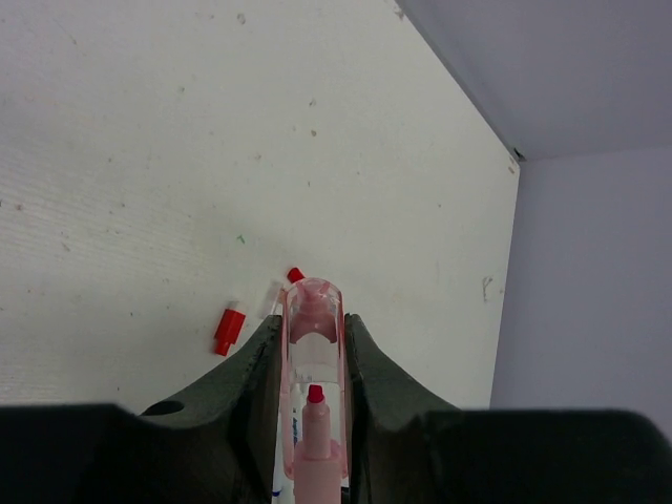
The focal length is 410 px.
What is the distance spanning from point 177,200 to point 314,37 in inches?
8.17

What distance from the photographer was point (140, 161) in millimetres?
262

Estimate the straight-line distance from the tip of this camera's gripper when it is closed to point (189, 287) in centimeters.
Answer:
17.4

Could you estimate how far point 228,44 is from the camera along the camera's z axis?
12.08 inches

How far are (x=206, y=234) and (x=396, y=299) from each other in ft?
0.85

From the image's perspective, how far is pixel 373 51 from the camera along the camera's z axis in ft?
1.45

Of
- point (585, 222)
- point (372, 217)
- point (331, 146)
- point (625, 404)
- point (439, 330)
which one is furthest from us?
point (585, 222)

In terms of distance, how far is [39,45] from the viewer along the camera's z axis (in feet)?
0.72

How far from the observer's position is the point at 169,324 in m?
0.28

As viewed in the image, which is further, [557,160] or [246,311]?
[557,160]

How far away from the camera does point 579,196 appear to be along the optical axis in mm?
770

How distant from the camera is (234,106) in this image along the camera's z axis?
31.3 cm

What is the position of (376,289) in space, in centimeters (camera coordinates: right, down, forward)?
(3.8, 3.8, 45.8)

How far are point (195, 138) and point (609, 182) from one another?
750mm

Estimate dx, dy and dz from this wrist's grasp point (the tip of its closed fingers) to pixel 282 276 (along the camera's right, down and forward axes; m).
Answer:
(-0.043, -0.006, 0.206)

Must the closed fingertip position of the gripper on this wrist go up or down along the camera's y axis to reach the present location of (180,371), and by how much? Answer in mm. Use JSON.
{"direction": "down", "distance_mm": 57}

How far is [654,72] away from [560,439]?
0.71 m

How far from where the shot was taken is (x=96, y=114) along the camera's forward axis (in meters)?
0.24

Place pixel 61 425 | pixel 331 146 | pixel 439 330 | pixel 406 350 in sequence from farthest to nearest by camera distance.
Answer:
pixel 439 330 > pixel 406 350 > pixel 331 146 > pixel 61 425

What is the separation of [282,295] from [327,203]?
0.332 feet

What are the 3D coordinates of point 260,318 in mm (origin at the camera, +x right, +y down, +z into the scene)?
(-68, 53, 339)

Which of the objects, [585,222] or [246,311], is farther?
[585,222]

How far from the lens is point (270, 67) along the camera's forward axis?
33.8 centimetres

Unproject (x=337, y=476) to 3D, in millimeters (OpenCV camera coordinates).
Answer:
(-2, 88, 162)

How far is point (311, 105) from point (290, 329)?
0.28 m

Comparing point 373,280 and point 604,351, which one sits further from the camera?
point 604,351

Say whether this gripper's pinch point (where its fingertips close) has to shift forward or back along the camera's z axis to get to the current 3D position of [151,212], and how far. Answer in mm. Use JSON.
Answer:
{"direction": "forward", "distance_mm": 120}
